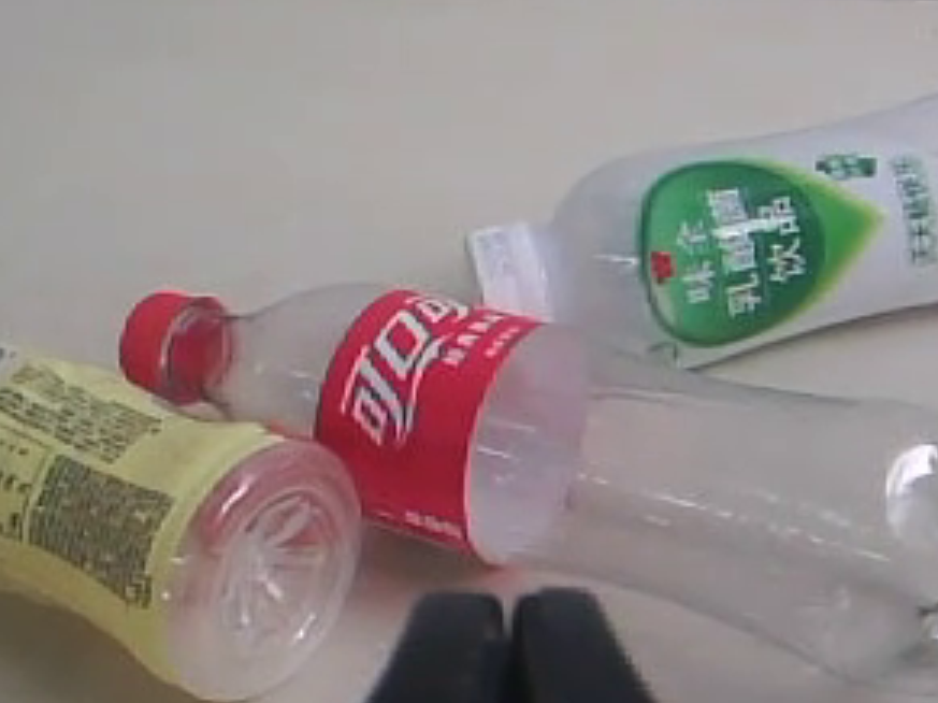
> What is the true 3D distance from the bottle at <198, 540> to the green label at <742, 240> (centimeters)? Use a full sentence.
The 3D distance between the bottle at <198, 540> and the green label at <742, 240> comes to 17.0 cm.
> How wide is the green label at <742, 240> from the gripper's point of view (centimeters)? Use a full sentence.
From the image, the width of the green label at <742, 240> is estimated at 6.2 cm.
> Which is the closer of the two, the green label at <742, 240> or the bottle at <198, 540>? Use a full sentence.
Checking the green label at <742, 240> against the bottle at <198, 540>, the one with less depth is the bottle.
